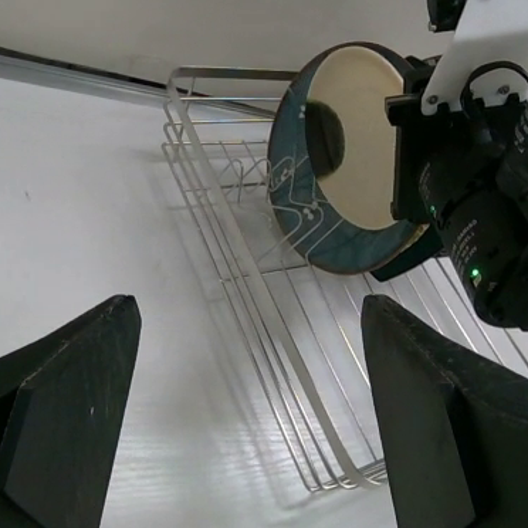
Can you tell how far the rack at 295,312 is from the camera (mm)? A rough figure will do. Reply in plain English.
548 millimeters from the camera.
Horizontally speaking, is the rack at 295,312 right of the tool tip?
Yep
